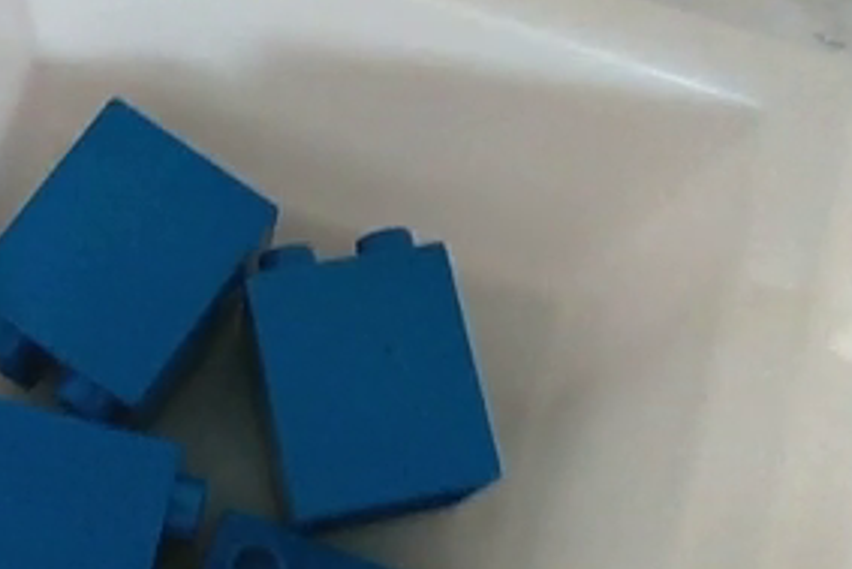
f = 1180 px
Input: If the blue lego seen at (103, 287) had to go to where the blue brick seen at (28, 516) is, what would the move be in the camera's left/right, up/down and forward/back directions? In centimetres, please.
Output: 0.9 centimeters left, 3.3 centimeters down, 0.8 centimeters back
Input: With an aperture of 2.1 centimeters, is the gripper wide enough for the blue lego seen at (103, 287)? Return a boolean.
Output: false
